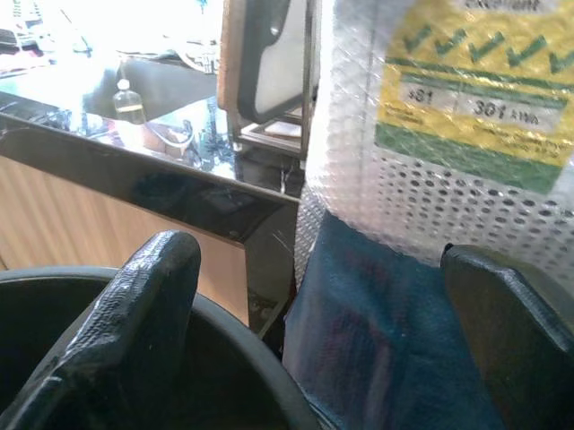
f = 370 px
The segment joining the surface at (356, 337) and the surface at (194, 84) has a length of 78 centimetres.
